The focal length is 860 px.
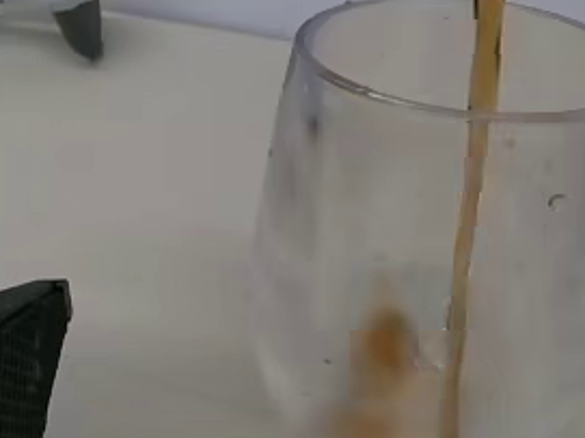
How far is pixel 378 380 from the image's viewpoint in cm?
15.8

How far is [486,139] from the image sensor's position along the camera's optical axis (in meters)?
0.129

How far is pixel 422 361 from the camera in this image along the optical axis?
155 millimetres

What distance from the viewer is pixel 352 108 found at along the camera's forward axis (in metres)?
0.133

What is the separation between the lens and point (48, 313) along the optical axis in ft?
0.307

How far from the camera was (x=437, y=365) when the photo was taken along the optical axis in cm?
15.5

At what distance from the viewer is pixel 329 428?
0.544 feet

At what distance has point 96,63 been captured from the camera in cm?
60.6

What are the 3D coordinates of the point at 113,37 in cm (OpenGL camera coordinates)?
(-13.7, 13.8, -64.9)

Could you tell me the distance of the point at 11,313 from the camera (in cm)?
8.4
